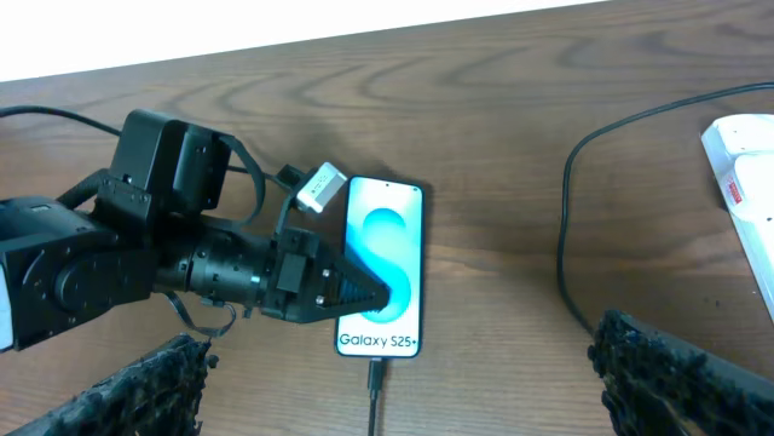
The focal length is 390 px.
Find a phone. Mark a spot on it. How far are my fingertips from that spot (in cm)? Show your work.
Where the fingertips would meet: pixel (382, 360), depth ≈ 9.5 cm
Phone: pixel (380, 333), depth ≈ 34.1 cm
Ahead = object depth − fingertip depth = 34.1 − 9.5 = 24.6 cm
Right of the fingertips ≈ -0.2 cm
Down from the fingertips ≈ 6.7 cm
Distance = √(ahead² + right² + down²) = √(24.6² + (-0.2)² + 6.7²) = 25.5 cm
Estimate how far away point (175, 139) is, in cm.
24.6
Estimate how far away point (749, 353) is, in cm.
29.7
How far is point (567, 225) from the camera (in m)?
0.37
